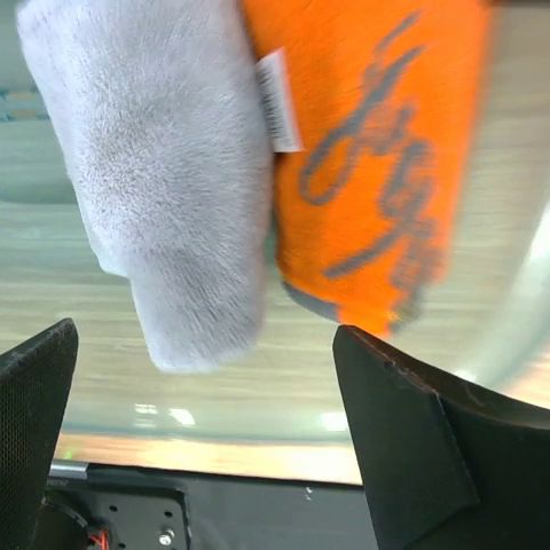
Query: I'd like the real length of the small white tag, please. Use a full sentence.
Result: Measured along its longest side, the small white tag is about 30 mm.
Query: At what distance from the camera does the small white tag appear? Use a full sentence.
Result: The image puts the small white tag at a depth of 142 mm.
